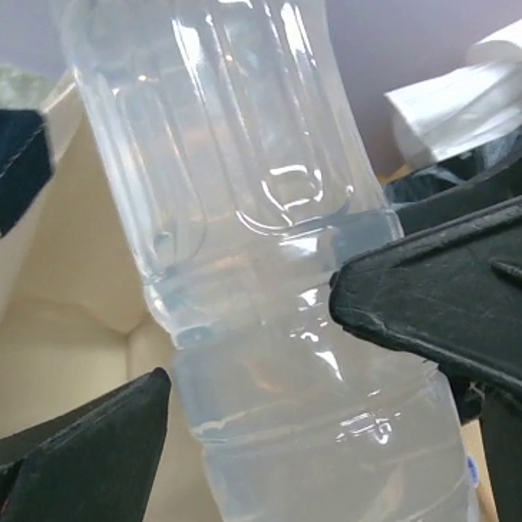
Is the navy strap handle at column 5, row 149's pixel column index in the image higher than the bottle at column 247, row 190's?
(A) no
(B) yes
(A) no
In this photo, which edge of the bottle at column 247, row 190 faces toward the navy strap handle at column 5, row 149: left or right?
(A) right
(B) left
(B) left
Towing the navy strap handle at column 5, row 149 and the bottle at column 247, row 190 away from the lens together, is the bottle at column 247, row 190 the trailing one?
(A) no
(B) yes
(B) yes
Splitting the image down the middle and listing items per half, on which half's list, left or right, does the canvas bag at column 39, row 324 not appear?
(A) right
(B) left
(A) right
